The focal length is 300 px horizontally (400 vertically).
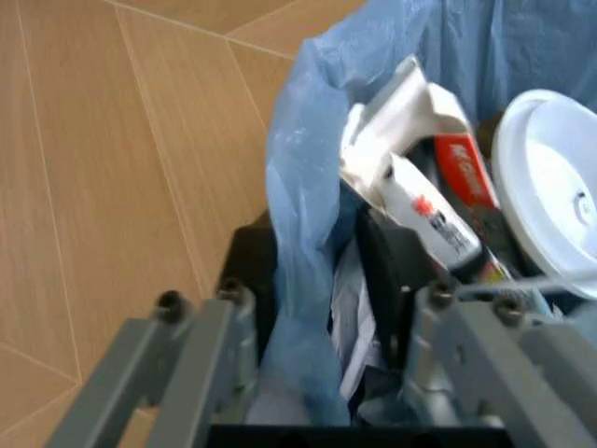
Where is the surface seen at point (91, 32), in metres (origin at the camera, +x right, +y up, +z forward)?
(-0.336, 0.238, 0.488)

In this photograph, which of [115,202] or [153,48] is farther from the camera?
[153,48]

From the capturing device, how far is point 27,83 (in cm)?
45.2

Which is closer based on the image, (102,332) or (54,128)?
(102,332)

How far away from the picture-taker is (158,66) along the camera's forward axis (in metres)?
0.467

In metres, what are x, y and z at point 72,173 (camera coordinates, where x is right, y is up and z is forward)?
(-0.303, 0.054, 0.403)

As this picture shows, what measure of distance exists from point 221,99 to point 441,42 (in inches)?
13.17

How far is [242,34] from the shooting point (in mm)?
489

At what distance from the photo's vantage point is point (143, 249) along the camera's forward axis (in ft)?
1.203

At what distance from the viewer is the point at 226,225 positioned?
0.379 m

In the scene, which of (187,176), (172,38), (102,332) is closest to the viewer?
(102,332)

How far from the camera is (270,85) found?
454 mm

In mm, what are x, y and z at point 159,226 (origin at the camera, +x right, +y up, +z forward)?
(-174, 0, 378)

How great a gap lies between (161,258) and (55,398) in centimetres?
14.6

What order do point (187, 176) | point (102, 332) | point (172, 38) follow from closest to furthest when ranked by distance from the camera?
point (102, 332), point (187, 176), point (172, 38)

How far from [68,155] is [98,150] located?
0.040m

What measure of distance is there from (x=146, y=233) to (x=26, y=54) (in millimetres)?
332

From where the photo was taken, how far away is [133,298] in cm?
34.6

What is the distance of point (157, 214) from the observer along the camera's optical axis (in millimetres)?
384

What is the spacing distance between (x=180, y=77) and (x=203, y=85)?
0.039 meters

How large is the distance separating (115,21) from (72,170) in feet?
0.717

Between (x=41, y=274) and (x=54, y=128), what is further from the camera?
(x=54, y=128)

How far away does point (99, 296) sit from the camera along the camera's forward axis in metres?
0.346
